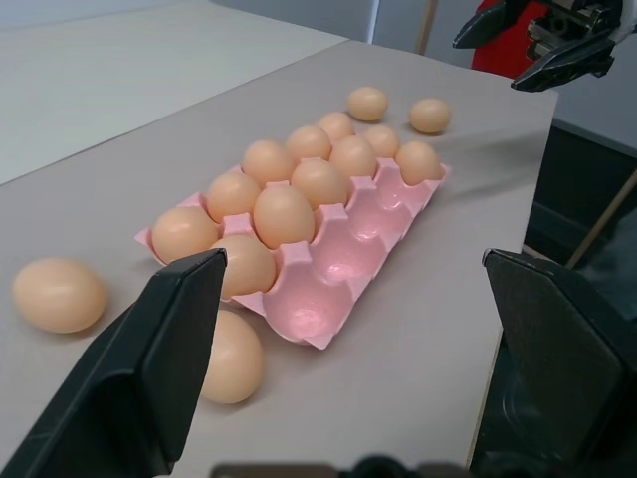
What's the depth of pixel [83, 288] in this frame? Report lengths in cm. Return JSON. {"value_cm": 20.3}
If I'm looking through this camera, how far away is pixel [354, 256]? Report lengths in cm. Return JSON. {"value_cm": 26.1}
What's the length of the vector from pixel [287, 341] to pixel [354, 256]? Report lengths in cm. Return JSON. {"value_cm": 7.3}
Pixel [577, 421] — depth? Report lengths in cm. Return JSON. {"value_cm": 6.8}
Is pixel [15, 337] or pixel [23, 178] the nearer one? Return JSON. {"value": "pixel [15, 337]"}
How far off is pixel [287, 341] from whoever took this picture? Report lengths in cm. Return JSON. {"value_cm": 22.4}
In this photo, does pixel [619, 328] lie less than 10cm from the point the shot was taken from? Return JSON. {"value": true}
